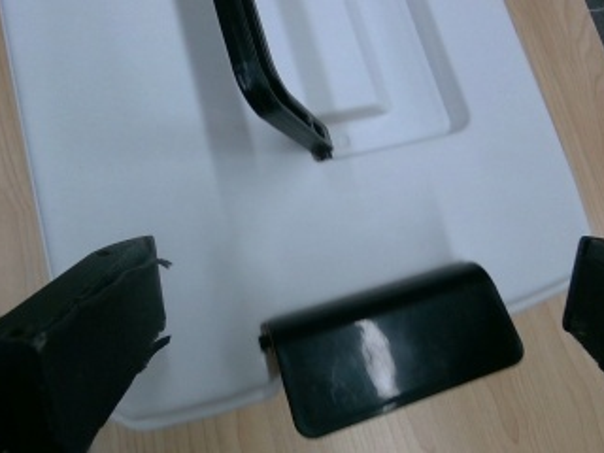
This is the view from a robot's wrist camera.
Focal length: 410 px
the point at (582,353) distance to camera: 27.6 cm
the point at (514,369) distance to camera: 26.9 cm
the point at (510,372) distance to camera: 26.9 cm
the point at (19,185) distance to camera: 26.7 cm
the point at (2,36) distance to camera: 28.6 cm
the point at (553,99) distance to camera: 31.6 cm
